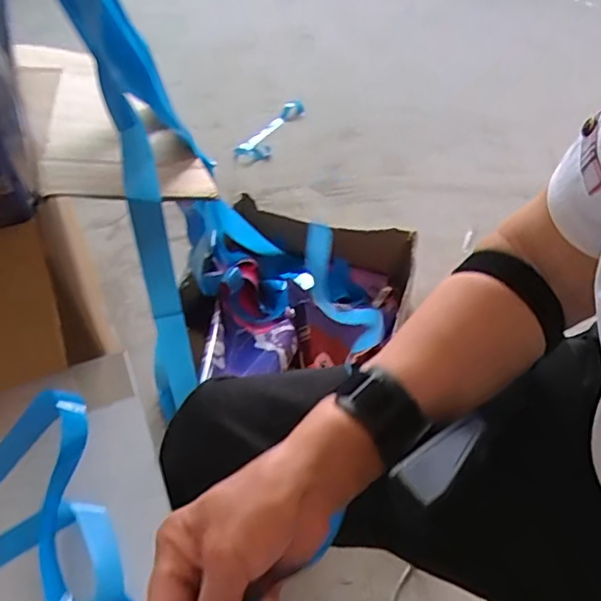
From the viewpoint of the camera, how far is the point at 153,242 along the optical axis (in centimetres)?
64.4

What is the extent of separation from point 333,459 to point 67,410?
256mm

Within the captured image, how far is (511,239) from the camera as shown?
0.347 m

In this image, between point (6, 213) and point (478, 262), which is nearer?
point (478, 262)

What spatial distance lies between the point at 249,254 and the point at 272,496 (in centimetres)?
81.2

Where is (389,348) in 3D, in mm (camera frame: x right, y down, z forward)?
(56, 30, 341)

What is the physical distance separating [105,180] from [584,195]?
513 millimetres

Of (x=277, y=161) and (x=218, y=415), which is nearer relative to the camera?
(x=218, y=415)

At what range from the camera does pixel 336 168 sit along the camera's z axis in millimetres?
1383

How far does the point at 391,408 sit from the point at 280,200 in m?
1.047

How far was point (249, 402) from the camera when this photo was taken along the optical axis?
422 millimetres

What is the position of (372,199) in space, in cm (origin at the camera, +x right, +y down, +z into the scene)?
(18.0, -25.2, 134.9)

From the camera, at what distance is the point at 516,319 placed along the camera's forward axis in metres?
0.334

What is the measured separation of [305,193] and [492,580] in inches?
41.10

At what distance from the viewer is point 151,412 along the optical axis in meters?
0.958

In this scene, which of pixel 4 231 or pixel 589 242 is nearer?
pixel 589 242

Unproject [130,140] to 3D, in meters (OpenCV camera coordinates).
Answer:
(-0.183, -0.173, 0.584)

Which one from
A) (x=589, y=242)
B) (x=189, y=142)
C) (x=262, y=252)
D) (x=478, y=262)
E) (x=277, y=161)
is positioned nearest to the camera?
(x=589, y=242)

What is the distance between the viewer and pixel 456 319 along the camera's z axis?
0.333 meters

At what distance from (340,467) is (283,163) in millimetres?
1186

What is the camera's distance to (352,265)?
41.63 inches

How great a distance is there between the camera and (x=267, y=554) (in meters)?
0.270

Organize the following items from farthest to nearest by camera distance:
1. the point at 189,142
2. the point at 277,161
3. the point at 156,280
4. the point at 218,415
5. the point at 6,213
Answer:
the point at 277,161, the point at 189,142, the point at 156,280, the point at 6,213, the point at 218,415
